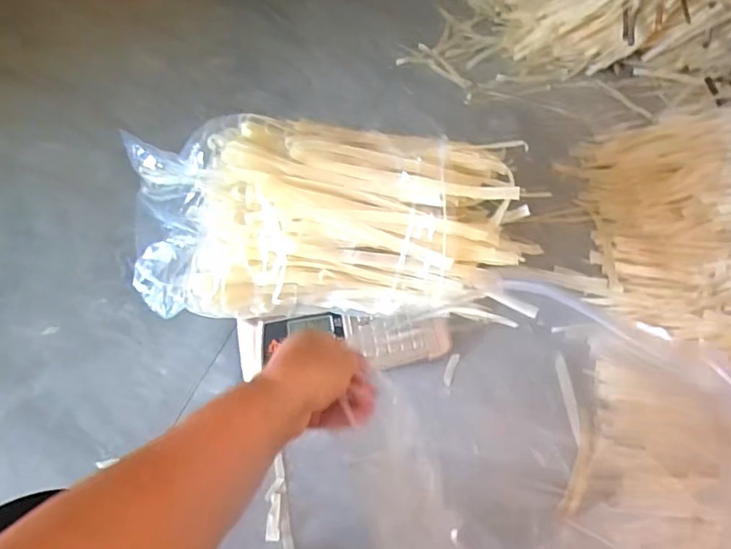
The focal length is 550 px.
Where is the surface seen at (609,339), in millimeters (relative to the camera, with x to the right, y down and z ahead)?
(413, 110, 928)

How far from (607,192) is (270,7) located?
1.271 meters

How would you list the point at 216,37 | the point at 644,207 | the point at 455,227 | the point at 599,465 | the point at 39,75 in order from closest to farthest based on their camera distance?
1. the point at 455,227
2. the point at 599,465
3. the point at 644,207
4. the point at 39,75
5. the point at 216,37

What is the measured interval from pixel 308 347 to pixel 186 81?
1.372m

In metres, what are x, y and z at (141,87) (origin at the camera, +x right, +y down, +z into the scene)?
(-0.603, -0.502, 1.471)

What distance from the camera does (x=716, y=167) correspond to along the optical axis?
3.665 feet

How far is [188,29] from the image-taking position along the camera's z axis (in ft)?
5.638

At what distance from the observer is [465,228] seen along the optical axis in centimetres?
70.9

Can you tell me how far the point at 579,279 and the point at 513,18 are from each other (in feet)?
3.455

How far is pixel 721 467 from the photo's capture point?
2.462ft

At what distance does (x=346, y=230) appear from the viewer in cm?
71.6

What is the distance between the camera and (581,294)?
103.0 cm

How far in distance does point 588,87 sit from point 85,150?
1316 mm

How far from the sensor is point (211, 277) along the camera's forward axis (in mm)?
713

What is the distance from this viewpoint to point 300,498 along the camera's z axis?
0.762m

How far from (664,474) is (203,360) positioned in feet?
2.355

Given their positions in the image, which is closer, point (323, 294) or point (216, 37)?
point (323, 294)

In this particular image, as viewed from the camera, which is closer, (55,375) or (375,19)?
(55,375)

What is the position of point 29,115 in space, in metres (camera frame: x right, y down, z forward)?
(-0.820, -0.389, 1.335)

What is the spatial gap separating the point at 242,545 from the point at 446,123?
3.524 feet

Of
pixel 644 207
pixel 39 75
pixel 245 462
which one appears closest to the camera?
pixel 245 462

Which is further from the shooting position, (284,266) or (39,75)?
(39,75)

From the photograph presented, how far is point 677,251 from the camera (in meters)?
1.076
